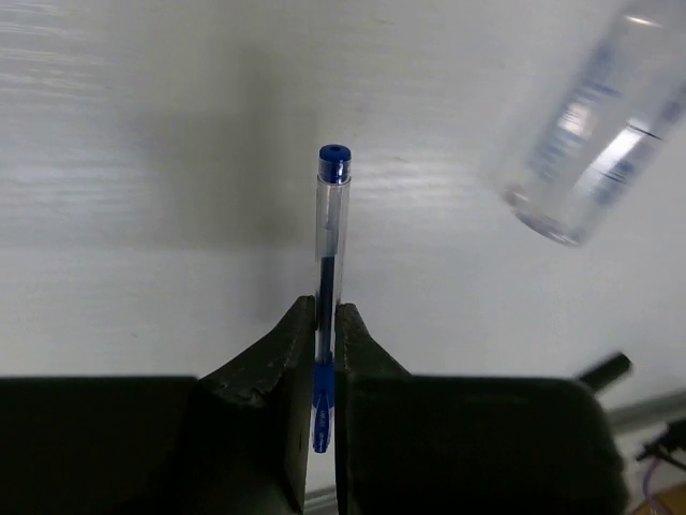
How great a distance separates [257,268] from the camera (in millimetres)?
163

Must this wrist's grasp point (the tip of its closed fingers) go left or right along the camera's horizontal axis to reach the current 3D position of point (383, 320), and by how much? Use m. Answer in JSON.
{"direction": "right", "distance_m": 0.026}

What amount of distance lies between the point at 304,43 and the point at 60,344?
13.8cm

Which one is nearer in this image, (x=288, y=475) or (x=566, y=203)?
(x=288, y=475)

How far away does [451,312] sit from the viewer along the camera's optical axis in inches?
8.76

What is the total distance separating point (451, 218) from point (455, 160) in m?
0.028

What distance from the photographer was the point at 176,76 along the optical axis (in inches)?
4.49

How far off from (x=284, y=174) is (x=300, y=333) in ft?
0.197

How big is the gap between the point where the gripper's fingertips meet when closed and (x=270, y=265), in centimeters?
3.1

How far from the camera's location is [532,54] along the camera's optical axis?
0.474 feet

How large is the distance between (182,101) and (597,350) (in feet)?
1.071

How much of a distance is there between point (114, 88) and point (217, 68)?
0.028 meters

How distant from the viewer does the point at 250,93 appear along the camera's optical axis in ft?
0.404

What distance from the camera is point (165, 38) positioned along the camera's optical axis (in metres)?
0.108

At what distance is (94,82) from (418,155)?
104 mm

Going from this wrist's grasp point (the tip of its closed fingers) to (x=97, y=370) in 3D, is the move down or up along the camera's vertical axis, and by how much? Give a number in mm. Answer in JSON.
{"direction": "down", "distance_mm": 28}

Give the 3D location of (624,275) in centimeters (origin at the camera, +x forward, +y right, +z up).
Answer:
(25.8, 17.4, -0.9)

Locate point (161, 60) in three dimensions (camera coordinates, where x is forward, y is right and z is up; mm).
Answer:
(111, -48, 53)

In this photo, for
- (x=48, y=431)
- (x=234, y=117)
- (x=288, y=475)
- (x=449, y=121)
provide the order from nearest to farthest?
(x=48, y=431) → (x=288, y=475) → (x=234, y=117) → (x=449, y=121)

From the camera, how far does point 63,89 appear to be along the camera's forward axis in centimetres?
10.7

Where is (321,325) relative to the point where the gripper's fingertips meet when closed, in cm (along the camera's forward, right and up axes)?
(-1.5, -0.1, -0.4)

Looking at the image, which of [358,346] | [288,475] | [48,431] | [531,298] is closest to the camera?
[48,431]

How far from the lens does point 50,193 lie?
0.122 metres

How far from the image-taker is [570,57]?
0.494 feet

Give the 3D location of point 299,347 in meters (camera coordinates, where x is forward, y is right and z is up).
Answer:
(0.097, -0.010, -0.020)

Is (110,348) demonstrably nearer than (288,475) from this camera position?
No
